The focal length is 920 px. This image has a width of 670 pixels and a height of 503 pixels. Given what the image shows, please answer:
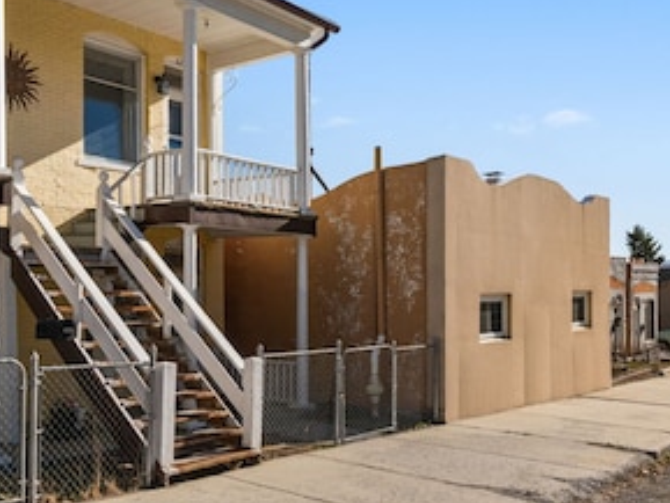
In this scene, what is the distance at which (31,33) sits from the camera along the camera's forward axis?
12.7m

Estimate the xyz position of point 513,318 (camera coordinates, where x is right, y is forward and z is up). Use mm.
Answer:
(2938, 15534, -1082)

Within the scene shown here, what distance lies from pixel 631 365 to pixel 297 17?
51.5 feet

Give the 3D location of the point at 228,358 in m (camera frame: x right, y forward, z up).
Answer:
(-1.25, 10.86, -1.22)

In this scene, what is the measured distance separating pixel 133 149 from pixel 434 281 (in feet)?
17.0

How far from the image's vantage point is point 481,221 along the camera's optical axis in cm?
1463

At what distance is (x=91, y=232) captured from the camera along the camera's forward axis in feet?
44.5

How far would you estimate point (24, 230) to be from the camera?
10830 mm

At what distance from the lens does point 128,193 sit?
14.1 meters

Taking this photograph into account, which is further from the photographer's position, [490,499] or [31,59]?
[31,59]

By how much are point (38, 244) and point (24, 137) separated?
8.87ft

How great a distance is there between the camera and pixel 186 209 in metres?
12.6

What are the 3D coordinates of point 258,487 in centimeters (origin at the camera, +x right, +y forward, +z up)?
(-76, 928, -229)

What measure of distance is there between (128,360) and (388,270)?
5.57 m

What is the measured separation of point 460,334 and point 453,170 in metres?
2.47

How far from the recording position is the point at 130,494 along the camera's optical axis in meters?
8.89

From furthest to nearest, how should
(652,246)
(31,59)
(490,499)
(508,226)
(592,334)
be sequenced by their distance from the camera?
(652,246)
(592,334)
(508,226)
(31,59)
(490,499)

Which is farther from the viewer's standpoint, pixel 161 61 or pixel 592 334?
pixel 592 334

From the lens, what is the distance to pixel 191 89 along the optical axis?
12.4 metres

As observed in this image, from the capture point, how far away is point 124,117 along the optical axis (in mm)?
14486

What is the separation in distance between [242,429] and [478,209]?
19.3 feet

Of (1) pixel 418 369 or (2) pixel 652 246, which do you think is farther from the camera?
(2) pixel 652 246

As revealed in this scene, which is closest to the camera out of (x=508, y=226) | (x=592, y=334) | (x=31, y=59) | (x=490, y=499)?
(x=490, y=499)
